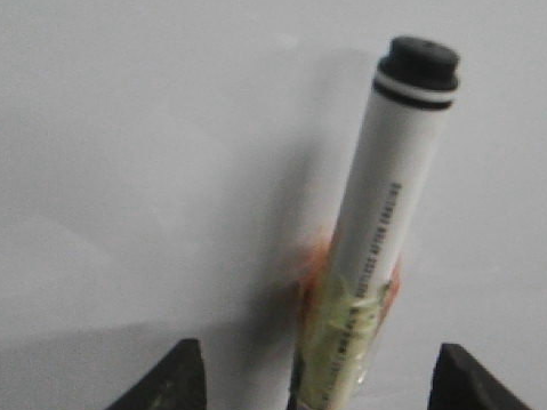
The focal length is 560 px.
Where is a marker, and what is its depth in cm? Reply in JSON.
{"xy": [415, 82], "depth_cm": 10.3}
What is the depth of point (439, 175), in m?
0.148
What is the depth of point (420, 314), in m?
0.180
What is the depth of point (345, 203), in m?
0.121
